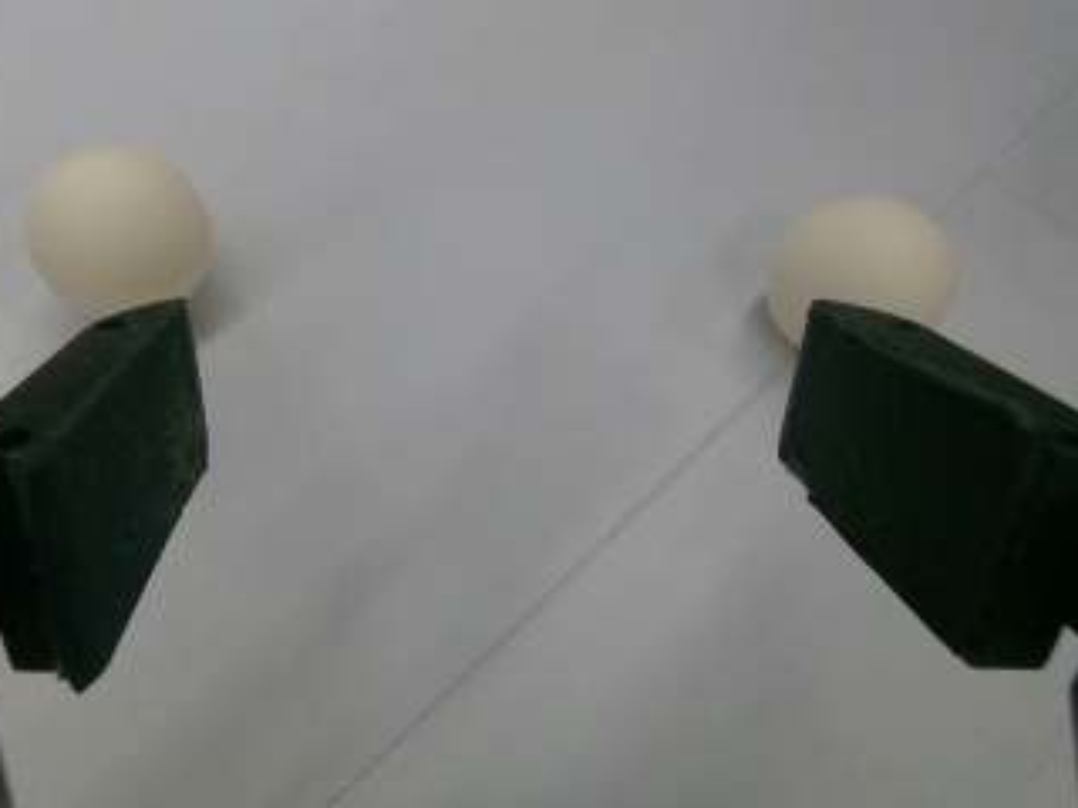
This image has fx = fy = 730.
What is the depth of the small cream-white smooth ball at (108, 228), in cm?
15.3
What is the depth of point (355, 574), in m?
0.157
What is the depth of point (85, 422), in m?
0.073
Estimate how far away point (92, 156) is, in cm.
15.7
